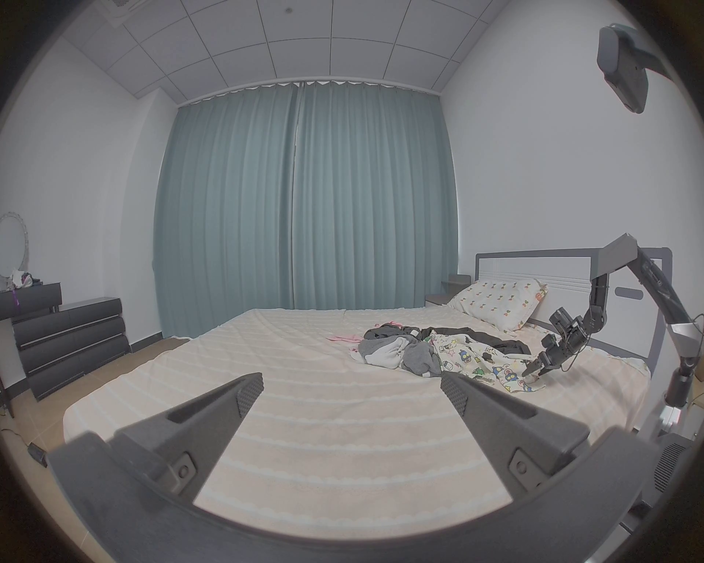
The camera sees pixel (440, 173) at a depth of 1.74 m.
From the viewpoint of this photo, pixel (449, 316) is 1.15 m away.
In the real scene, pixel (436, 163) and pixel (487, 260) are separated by 1.16 m, point to point.
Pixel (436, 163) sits 1.73 m from the camera.
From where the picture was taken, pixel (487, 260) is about 1.37 m away.
